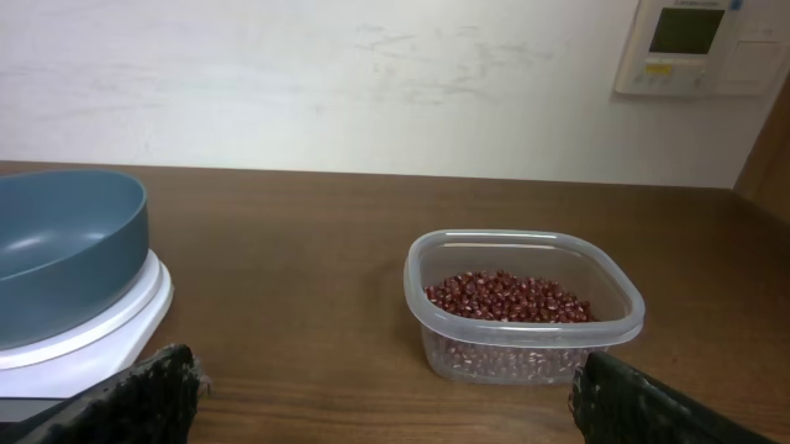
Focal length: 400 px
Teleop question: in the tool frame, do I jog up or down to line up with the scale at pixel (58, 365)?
down
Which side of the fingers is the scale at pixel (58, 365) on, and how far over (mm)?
left: 223 millimetres
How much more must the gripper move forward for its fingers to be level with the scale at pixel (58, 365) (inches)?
5.0 inches
